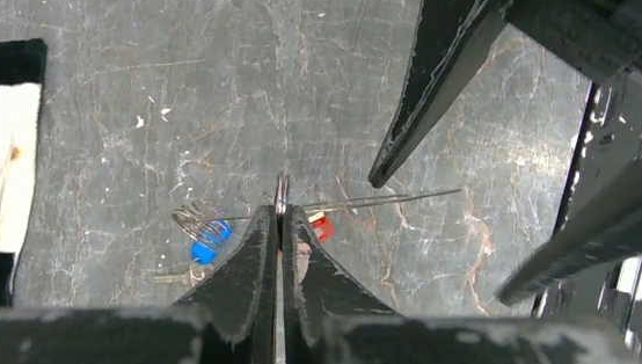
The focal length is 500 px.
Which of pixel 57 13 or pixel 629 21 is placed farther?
pixel 57 13

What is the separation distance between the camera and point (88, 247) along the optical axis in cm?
42.2

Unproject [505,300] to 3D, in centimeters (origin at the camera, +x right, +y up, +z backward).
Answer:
(6.4, -4.1, -18.1)

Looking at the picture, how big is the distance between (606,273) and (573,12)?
0.303m

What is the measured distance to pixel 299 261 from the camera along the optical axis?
0.102 metres

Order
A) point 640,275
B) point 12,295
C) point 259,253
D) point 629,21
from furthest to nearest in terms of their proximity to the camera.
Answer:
point 12,295 > point 640,275 > point 629,21 > point 259,253

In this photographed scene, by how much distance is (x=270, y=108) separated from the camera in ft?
1.380

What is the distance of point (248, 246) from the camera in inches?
4.39

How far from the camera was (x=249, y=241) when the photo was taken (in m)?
0.114

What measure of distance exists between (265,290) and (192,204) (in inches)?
13.53

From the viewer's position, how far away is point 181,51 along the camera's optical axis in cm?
43.0

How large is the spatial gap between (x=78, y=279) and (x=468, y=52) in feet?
1.275

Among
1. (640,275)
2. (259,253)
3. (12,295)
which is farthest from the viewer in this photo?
(12,295)

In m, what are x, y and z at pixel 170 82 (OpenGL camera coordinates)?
(-0.132, 0.087, -0.428)

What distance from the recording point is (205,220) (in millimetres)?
417

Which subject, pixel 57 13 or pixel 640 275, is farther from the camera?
pixel 57 13

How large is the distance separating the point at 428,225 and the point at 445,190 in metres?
0.031

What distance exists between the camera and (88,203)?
425 mm

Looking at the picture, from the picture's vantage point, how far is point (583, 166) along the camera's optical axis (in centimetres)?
40.1

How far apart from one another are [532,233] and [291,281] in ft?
1.151

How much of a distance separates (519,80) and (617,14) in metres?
0.287

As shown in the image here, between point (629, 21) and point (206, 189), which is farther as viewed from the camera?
point (206, 189)

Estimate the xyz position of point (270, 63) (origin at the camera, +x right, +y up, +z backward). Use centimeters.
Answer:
(-4.4, 10.2, -42.3)
